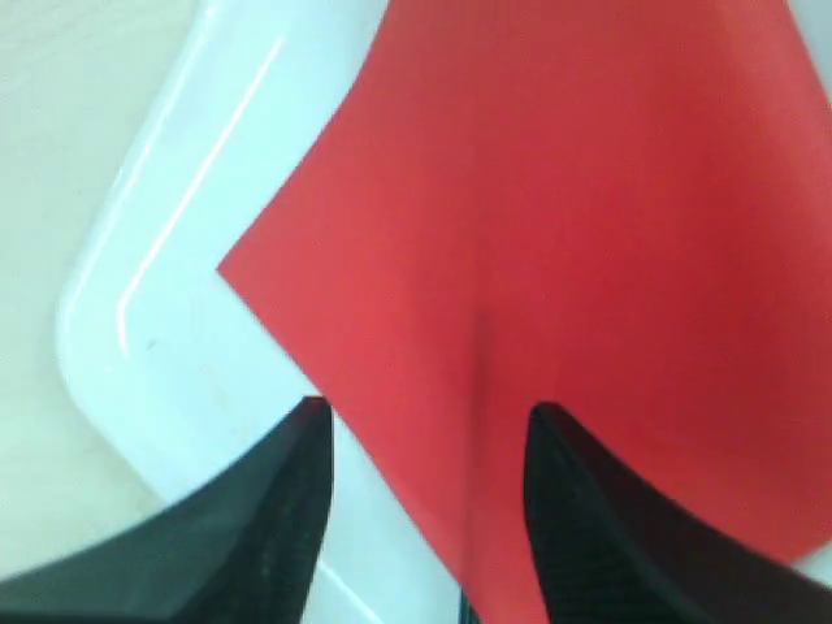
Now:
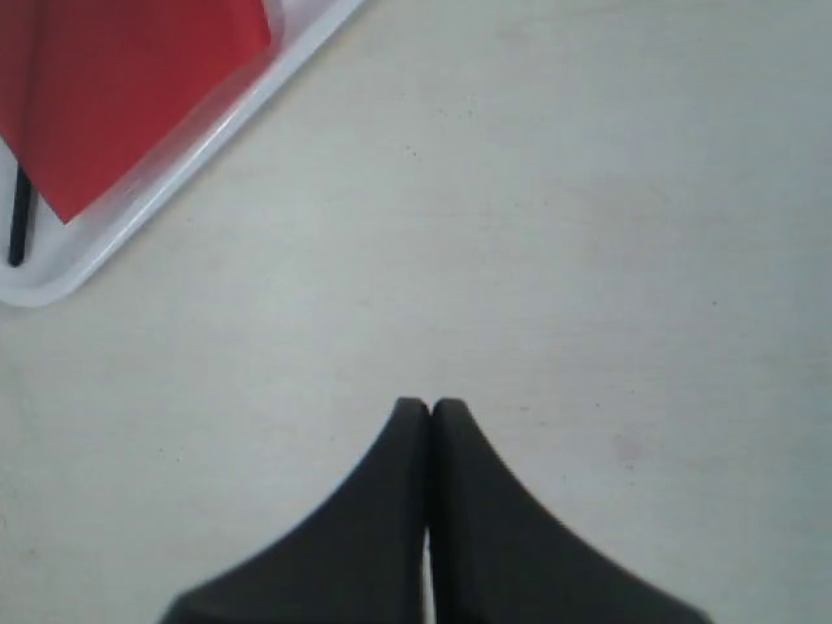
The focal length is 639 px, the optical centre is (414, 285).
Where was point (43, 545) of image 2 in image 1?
out of view
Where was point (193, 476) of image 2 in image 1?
out of view
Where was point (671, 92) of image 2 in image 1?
out of view
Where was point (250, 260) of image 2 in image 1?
out of view
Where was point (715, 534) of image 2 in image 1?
out of view
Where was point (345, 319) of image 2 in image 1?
out of view
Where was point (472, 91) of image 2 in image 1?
out of view
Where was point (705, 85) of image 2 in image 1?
out of view
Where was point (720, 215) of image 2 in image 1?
out of view
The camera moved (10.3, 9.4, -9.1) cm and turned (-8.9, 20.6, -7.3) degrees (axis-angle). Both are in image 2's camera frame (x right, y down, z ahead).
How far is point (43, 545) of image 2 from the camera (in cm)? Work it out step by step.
Match in image 1: out of view, so can't triangulate
Estimated depth: about 28.4 cm
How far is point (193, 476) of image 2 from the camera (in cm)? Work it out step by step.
Match in image 1: out of view, so can't triangulate
Estimated depth: about 27.4 cm
